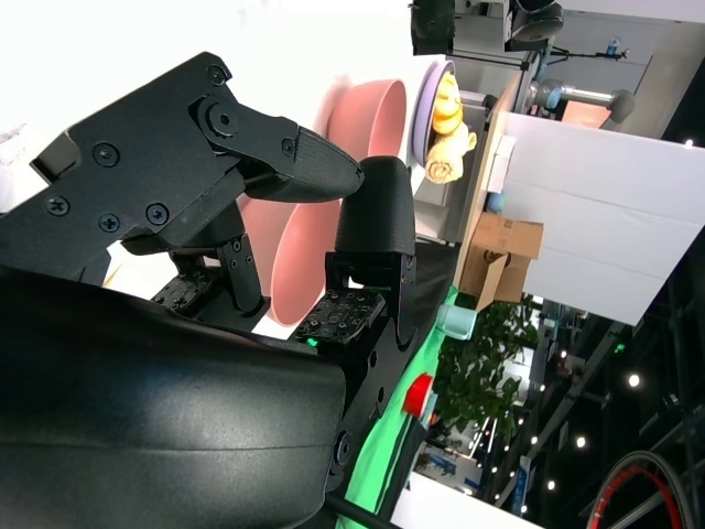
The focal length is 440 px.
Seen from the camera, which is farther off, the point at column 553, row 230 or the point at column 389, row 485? point at column 553, row 230
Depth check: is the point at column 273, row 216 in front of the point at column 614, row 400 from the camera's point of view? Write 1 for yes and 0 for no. 1
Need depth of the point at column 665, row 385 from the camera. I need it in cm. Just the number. 406
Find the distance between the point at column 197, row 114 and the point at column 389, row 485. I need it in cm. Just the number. 136
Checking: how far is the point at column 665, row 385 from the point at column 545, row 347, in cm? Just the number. 116
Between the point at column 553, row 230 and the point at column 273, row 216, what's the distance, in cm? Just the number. 214
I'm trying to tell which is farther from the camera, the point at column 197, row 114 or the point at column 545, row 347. point at column 545, row 347
